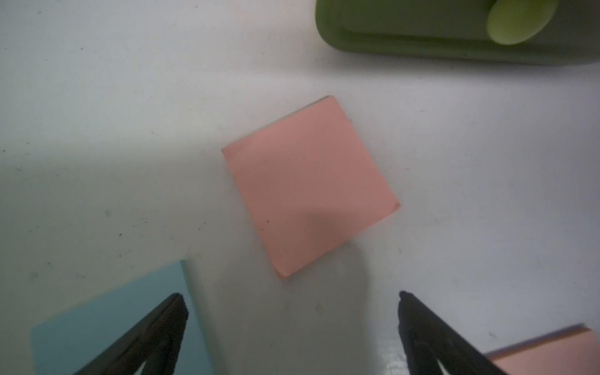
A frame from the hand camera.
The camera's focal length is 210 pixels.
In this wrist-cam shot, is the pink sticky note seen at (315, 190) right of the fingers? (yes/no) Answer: Yes.
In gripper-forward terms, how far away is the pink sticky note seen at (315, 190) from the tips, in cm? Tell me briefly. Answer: 4.6 cm or so.
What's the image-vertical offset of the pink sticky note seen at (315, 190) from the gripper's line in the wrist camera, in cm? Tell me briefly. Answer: Target offset 3.0 cm up.
